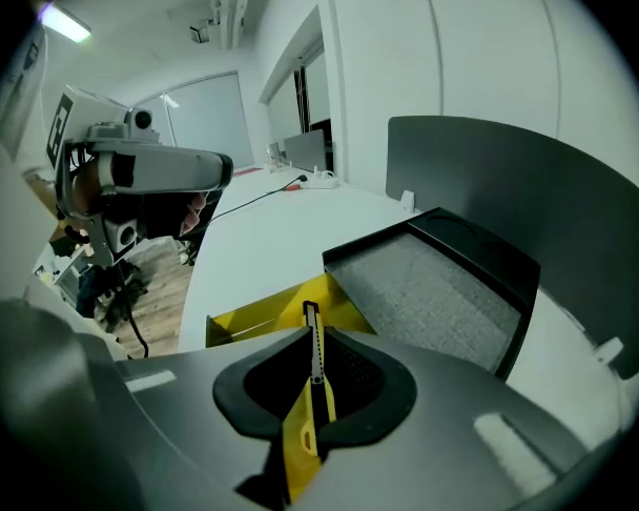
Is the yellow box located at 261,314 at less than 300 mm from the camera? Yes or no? Yes.
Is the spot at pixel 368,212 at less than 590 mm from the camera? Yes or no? Yes.
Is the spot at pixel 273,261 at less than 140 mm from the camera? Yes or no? No.
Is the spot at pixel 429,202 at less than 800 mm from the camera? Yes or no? Yes.
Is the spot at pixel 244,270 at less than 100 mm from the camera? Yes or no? No.
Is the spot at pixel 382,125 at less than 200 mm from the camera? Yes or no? No.
